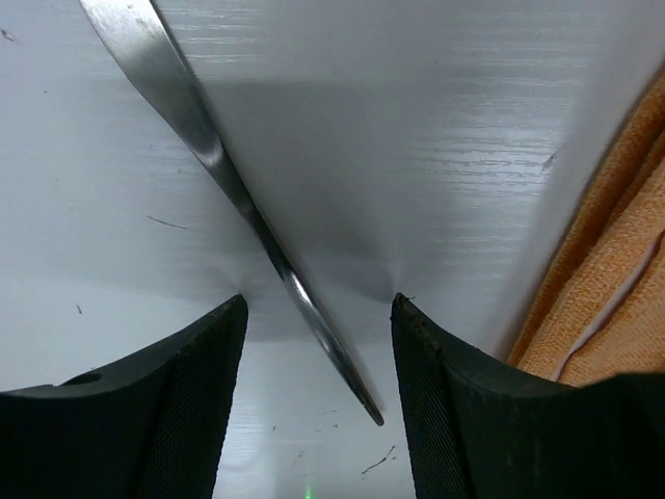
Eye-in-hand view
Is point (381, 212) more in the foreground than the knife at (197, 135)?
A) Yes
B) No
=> B) No
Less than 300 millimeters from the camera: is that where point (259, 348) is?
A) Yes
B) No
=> A) Yes
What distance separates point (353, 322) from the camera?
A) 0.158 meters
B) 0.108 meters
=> A) 0.158 meters
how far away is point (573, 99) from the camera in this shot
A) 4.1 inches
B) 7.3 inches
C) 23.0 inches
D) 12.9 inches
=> A) 4.1 inches
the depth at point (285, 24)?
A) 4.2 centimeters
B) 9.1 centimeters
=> B) 9.1 centimeters
